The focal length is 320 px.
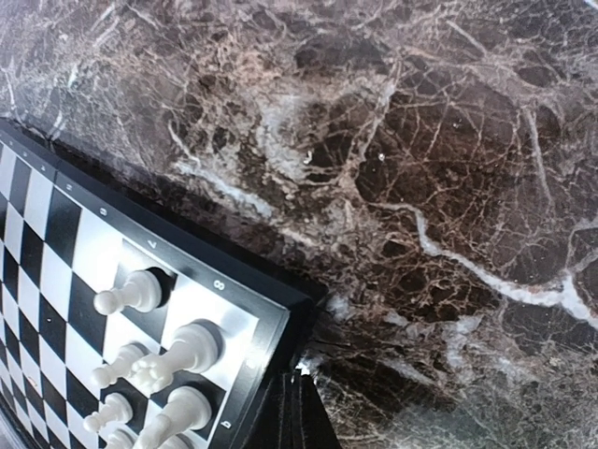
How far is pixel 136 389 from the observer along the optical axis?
0.386ft

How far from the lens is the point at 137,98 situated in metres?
0.131

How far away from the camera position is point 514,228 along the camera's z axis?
0.274 ft

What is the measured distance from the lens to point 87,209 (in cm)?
12.2

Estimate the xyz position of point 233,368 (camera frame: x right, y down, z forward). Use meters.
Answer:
(-0.019, 0.048, 0.099)

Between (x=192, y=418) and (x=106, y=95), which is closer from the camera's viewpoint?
(x=192, y=418)

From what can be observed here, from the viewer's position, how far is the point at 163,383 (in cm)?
8.2

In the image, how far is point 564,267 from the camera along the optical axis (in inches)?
3.04

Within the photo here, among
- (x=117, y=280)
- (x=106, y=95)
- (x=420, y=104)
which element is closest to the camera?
(x=420, y=104)

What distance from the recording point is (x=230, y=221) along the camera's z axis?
0.116 meters

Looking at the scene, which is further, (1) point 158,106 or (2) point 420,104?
(1) point 158,106

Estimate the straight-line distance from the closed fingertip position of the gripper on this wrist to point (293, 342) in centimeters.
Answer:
1.6

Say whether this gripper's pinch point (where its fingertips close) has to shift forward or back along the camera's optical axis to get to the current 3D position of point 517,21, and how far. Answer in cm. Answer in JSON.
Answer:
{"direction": "back", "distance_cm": 1.7}

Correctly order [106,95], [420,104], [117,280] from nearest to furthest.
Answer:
[420,104], [117,280], [106,95]

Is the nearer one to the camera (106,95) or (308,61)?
(308,61)

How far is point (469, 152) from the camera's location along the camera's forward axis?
88mm

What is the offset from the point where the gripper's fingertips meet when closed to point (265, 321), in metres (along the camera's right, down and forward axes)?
(-0.008, -0.023, 0.000)

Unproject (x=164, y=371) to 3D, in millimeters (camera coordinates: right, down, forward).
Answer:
(-37, 43, 83)

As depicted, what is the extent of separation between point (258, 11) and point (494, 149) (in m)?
0.102

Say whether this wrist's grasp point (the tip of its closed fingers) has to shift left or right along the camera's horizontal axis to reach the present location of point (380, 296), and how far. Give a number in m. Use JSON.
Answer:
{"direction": "right", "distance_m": 0.029}

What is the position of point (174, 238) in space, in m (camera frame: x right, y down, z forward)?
(-0.040, 0.004, 0.106)

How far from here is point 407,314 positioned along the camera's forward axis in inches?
3.79

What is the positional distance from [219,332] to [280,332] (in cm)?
2.2

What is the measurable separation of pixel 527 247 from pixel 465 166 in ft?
0.109

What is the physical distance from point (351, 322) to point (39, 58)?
0.276 m

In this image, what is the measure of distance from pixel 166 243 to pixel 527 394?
0.460ft

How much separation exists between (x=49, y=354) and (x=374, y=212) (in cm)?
19.6
